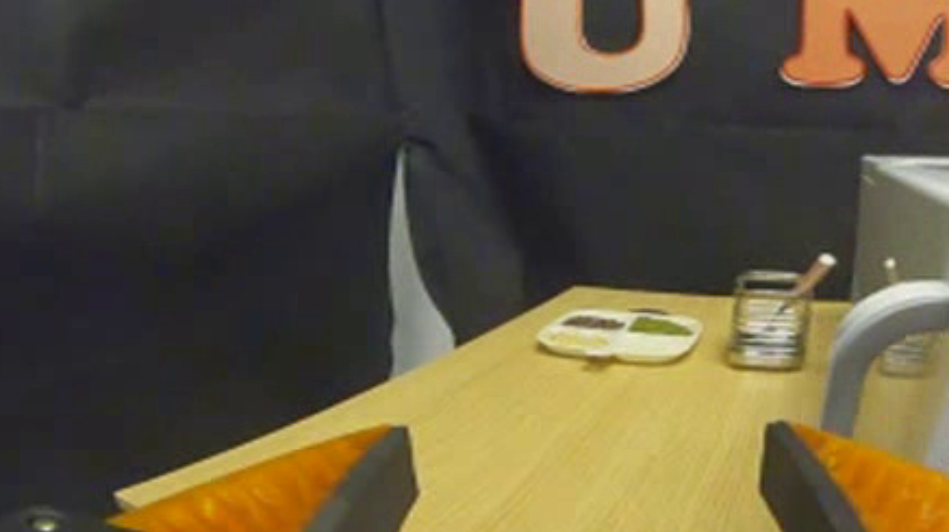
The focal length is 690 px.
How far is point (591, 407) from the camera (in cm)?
55.2
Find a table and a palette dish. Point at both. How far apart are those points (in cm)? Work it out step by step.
Table: at (533, 480), depth ≈ 41.7 cm
Palette dish: at (619, 333), depth ≈ 74.0 cm
Difference across the image ≈ 8.2 cm
Depth difference = 74.0 - 41.7 = 32.3 cm
Distance = sqrt(difference across the image^2 + depth difference^2) = sqrt(8.2^2 + 32.3^2) = 33.3 cm
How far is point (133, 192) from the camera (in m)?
0.710
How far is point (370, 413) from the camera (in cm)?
50.2
